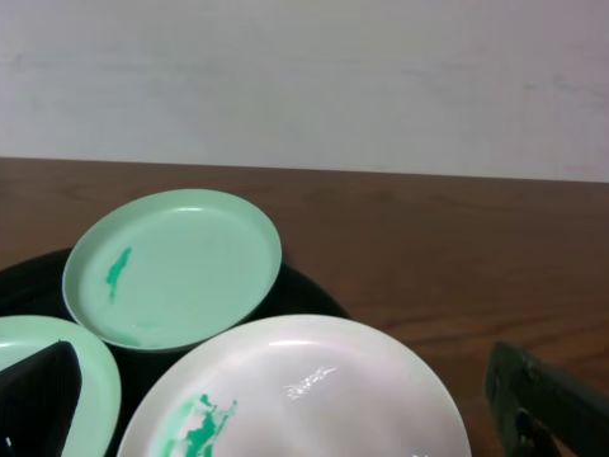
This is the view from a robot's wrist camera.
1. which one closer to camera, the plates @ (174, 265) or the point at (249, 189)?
The plates @ (174, 265)
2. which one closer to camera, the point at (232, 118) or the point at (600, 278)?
The point at (600, 278)
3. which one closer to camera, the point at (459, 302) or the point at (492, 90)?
The point at (459, 302)
